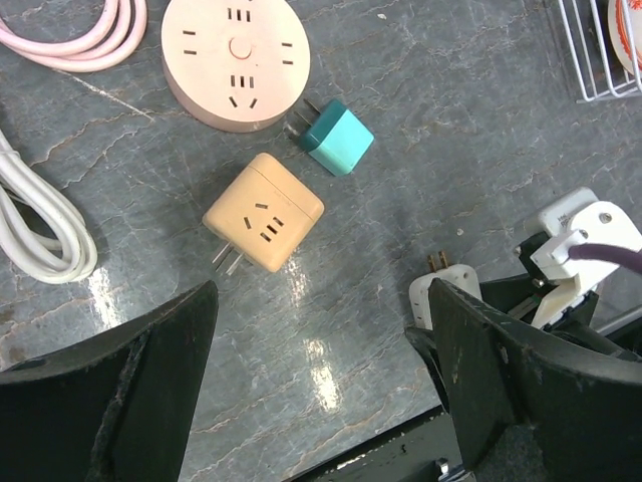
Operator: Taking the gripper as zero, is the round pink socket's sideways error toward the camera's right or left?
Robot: left
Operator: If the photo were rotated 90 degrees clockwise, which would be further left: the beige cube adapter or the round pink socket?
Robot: the beige cube adapter
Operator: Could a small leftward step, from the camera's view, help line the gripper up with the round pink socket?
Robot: yes
